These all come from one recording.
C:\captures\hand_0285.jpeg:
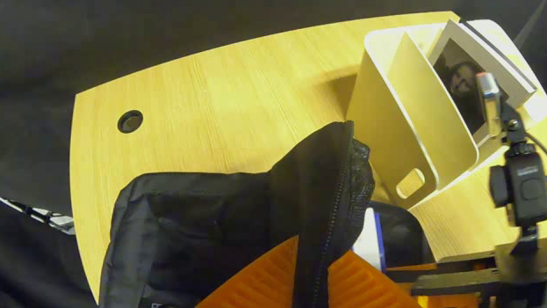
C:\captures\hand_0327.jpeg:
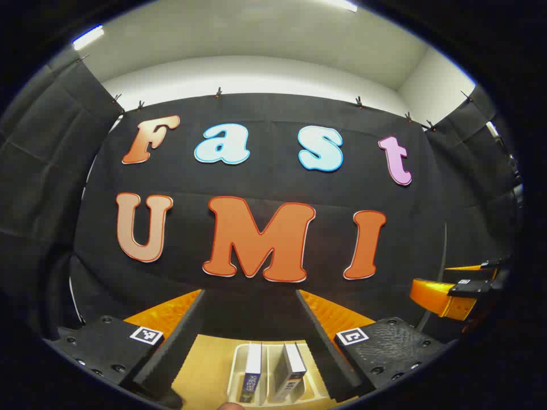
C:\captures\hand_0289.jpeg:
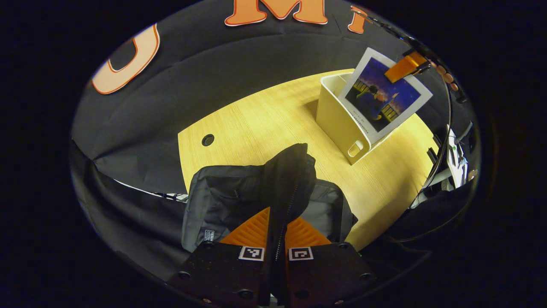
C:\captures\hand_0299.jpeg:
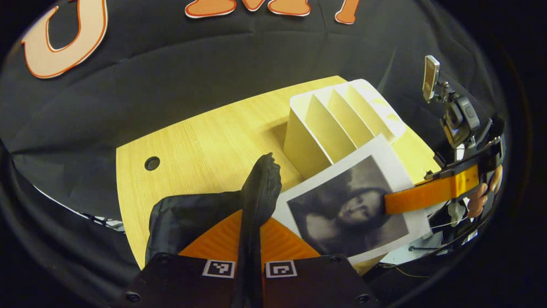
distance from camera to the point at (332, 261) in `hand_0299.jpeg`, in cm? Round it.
about 7 centimeters

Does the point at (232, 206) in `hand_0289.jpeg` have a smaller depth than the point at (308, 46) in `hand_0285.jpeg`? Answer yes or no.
yes

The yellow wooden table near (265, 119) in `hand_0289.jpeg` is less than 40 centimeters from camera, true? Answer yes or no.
no

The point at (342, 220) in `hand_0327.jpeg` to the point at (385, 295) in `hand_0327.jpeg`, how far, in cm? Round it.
about 45 centimeters

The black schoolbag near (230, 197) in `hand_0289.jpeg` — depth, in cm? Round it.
about 31 centimeters

